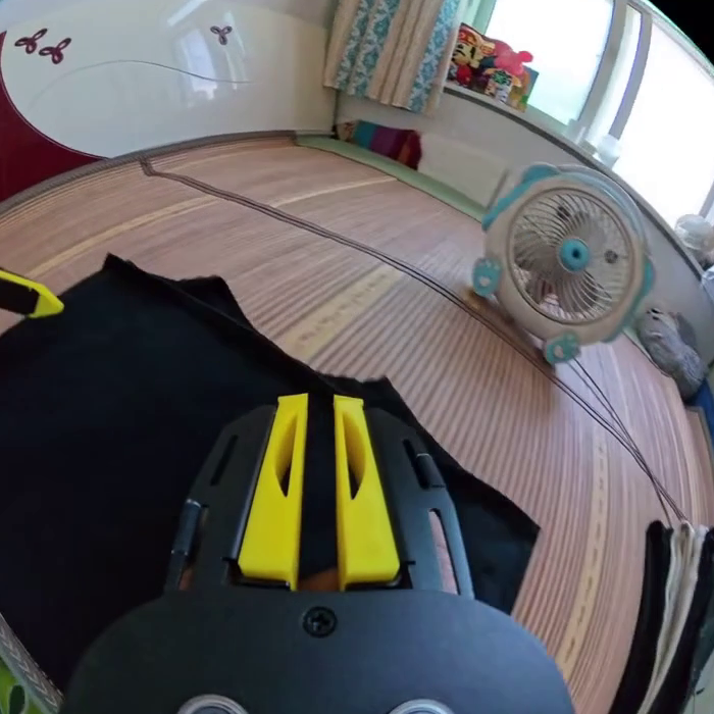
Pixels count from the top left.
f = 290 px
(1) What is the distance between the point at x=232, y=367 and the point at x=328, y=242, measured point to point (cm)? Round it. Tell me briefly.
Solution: Taking depth into account, the point at x=232, y=367 and the point at x=328, y=242 are 51 centimeters apart.
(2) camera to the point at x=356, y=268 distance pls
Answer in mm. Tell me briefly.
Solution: Along the camera's viewing axis, the point at x=356, y=268 is 686 millimeters out.
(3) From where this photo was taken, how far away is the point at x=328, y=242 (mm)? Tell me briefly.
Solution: Along the camera's viewing axis, the point at x=328, y=242 is 755 millimeters out.
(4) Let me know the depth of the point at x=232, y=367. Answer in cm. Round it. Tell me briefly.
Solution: The distance from the camera to the point at x=232, y=367 is 38 centimeters.
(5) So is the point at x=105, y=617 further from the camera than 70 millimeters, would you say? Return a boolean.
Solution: true
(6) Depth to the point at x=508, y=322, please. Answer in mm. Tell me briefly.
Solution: The range from the camera to the point at x=508, y=322 is 761 millimeters.
